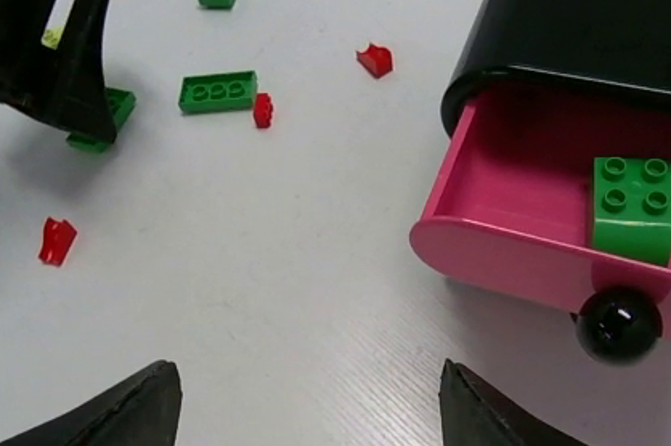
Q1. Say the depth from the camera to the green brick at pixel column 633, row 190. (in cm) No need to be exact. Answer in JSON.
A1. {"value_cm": 26}

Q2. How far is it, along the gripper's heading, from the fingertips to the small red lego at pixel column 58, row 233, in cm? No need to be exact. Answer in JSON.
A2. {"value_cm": 26}

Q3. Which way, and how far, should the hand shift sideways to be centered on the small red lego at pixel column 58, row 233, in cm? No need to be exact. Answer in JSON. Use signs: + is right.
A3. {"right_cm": -21}

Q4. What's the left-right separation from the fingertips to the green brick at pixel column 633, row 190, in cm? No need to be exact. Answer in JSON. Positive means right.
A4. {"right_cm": 13}

